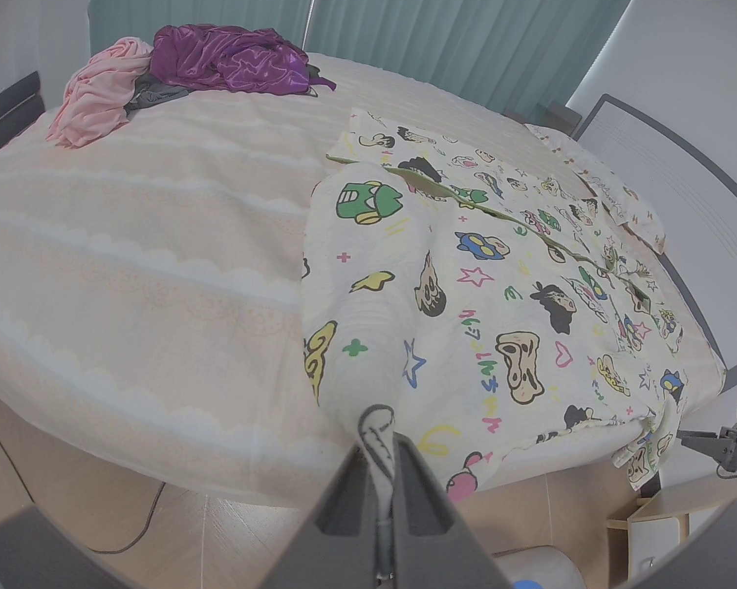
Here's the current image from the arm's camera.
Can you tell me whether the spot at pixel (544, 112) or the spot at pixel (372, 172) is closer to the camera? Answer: The spot at pixel (372, 172) is in front.
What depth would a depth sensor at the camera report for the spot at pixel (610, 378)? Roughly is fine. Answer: Estimated at 6 in.
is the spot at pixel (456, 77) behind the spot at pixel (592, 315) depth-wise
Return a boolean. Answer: true
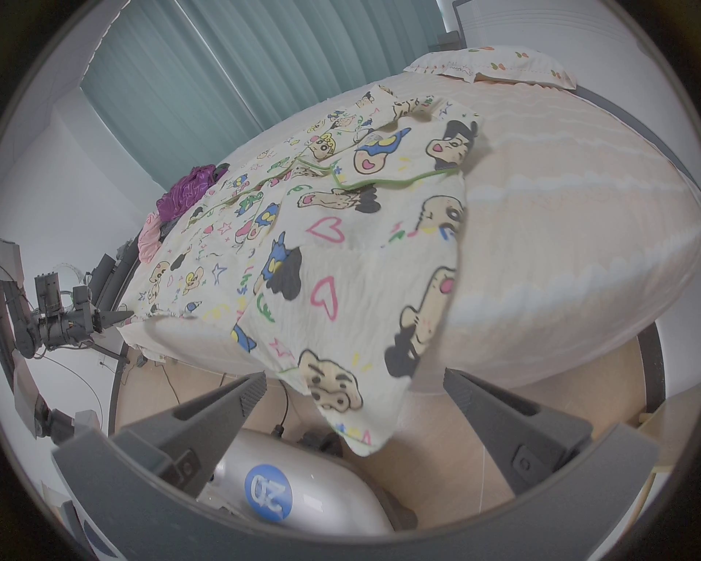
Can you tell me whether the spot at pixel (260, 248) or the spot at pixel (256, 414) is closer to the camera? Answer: The spot at pixel (260, 248) is in front.
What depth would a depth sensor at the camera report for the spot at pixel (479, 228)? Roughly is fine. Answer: Estimated at 4 in.
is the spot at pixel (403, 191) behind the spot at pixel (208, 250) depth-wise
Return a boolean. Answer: false
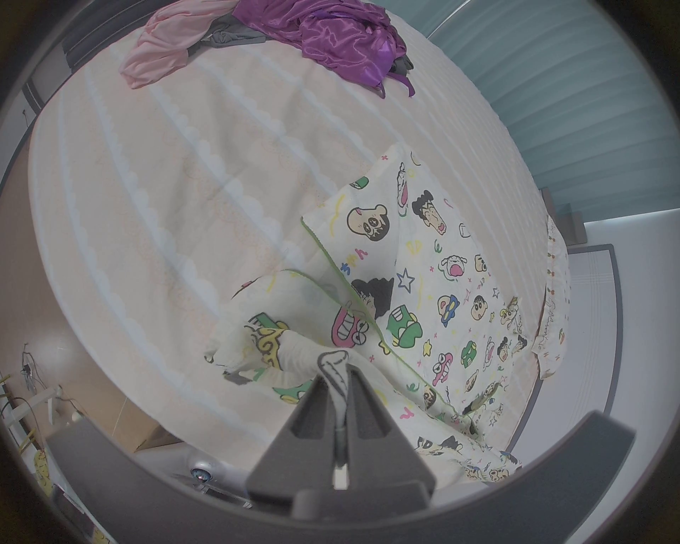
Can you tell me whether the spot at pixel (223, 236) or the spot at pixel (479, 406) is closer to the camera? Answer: The spot at pixel (223, 236) is in front.
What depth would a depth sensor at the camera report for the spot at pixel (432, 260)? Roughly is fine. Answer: Estimated at 9 in.
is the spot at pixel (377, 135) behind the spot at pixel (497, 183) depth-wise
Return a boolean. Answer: false
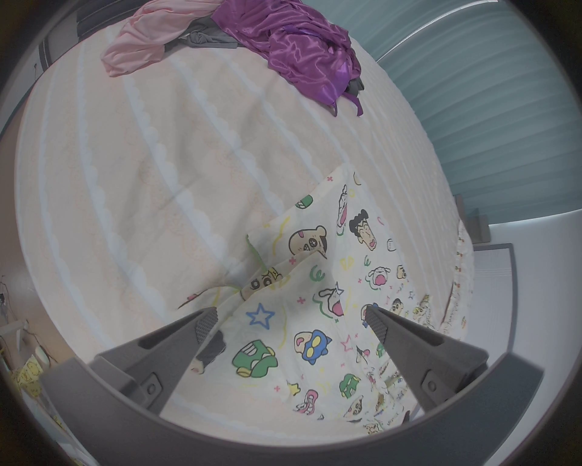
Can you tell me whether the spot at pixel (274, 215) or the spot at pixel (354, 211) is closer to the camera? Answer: The spot at pixel (274, 215) is in front.
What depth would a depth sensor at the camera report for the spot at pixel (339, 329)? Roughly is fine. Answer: Estimated at 7 in.
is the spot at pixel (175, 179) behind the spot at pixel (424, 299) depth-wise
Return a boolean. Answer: false
